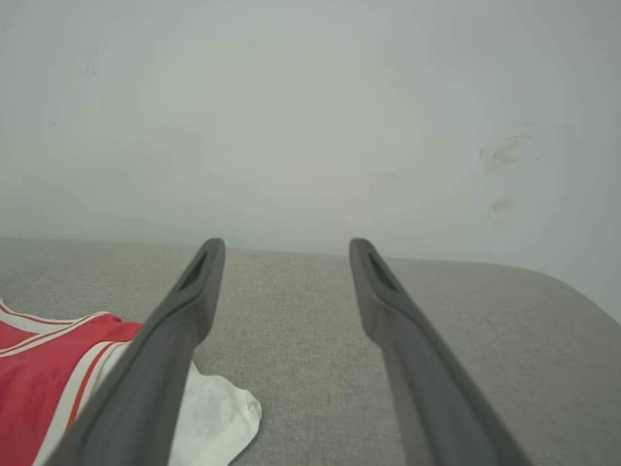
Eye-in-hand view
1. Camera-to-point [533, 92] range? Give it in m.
0.516 meters.
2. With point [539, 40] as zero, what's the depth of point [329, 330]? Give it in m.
-0.191 meters.
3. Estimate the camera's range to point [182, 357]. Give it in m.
0.071 meters.
